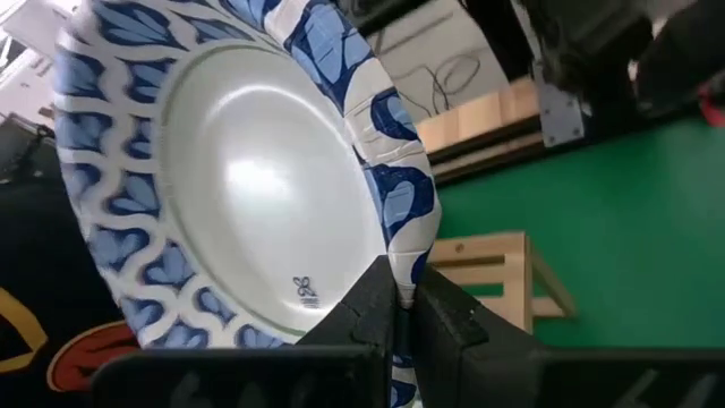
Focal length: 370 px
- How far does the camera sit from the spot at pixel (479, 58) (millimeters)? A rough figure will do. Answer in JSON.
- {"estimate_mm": 1973}
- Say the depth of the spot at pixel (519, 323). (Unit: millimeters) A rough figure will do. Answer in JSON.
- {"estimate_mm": 262}
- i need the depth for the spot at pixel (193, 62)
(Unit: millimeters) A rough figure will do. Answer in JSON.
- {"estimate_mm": 151}
